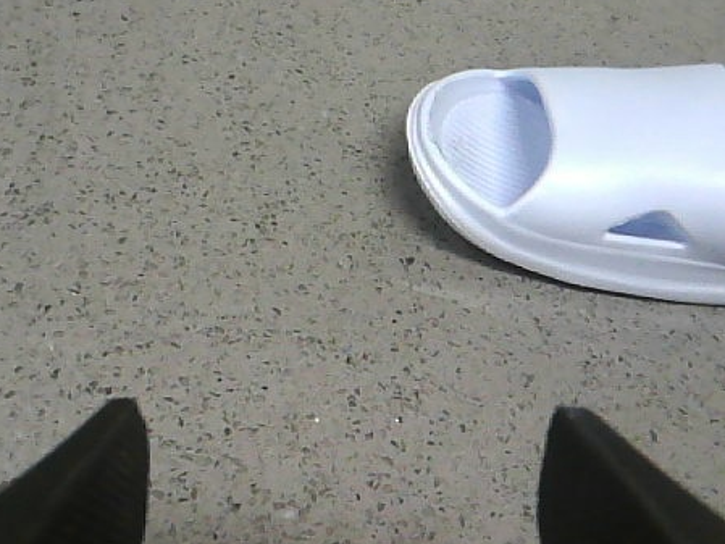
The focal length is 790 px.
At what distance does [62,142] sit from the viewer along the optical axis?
0.280 metres

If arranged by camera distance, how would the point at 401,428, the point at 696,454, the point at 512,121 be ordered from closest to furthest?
the point at 401,428 < the point at 696,454 < the point at 512,121

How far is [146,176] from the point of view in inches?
11.08

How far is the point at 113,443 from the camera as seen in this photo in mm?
97

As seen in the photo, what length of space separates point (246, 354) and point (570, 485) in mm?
161

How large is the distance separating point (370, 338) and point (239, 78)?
127mm

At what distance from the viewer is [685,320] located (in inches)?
12.25

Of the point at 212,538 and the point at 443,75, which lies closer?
the point at 212,538

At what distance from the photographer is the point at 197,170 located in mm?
290

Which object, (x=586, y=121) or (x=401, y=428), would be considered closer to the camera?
(x=401, y=428)

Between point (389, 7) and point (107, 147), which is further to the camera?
point (389, 7)

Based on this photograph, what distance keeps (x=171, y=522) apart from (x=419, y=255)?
0.420 feet

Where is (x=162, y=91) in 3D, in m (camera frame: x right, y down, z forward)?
(-0.078, -0.071, 0.307)

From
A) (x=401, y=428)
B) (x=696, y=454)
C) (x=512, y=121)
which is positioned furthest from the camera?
(x=512, y=121)

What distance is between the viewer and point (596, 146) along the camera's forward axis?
0.284m

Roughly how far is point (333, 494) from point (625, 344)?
128mm

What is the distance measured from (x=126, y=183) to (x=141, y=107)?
38 millimetres

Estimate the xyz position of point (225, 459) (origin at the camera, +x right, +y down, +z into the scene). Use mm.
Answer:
(-40, 54, 232)

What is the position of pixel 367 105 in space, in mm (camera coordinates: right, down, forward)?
(2, -71, 334)

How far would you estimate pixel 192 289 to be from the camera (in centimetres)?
26.1

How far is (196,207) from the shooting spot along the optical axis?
11.01 inches

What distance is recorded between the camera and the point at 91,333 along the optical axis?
243 millimetres

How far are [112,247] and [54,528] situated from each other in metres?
0.192
